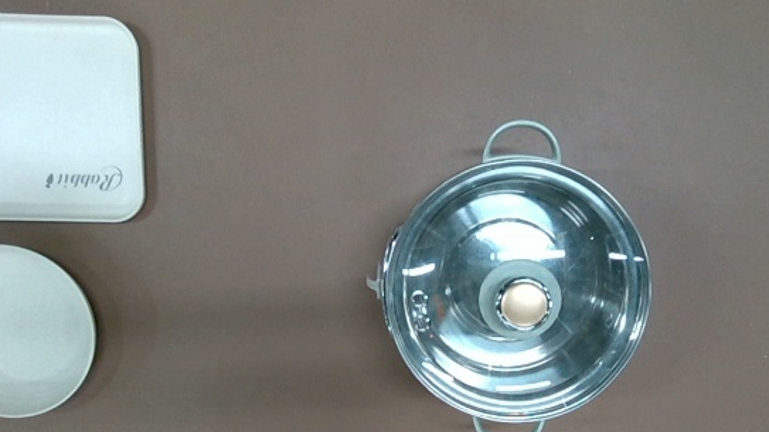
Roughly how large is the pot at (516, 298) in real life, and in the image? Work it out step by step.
True size ≈ 23.9 cm
Edges: (421, 382), (613, 200)
Apparent size = √((613 - 421)² + (382 - 200)²) = 265 px
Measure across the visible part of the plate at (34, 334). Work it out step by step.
True size ≈ 17.7 cm
Edges: (46, 257), (46, 411)
Apparent size = 411 - 257 = 154 px
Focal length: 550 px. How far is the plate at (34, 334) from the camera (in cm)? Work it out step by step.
Distance = focal length × true size / apparent size = 550 × 17.7 / 154 = 63.2 cm
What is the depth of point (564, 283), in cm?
58.4
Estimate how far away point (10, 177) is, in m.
0.61
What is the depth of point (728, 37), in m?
0.60
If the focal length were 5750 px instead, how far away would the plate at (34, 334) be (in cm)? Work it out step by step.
Distance = focal length × true size / apparent size = 5750 × 17.7 / 154 = 660.9 cm
